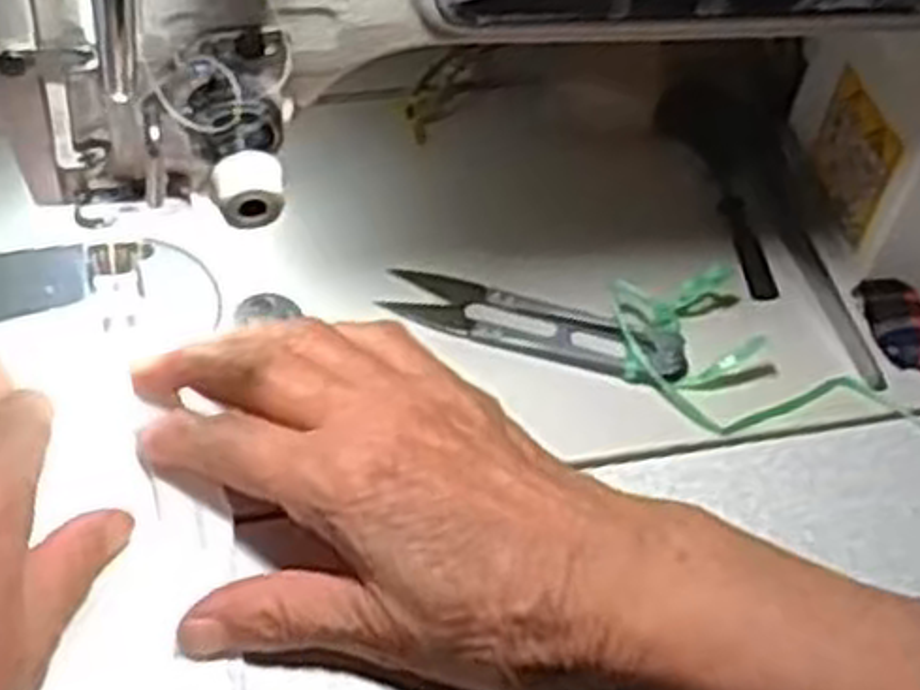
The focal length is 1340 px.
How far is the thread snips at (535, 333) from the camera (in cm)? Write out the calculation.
Opposite edges: (383, 302), (687, 374)
Real span ~ 10.6 cm
Span in pixels = sqrt((687 - 383)**2 + (374 - 302)**2) = 312 px
Distance from the camera = focal length * real span / span in pixels = 1340 * 10.6 / 312 = 45.5 cm
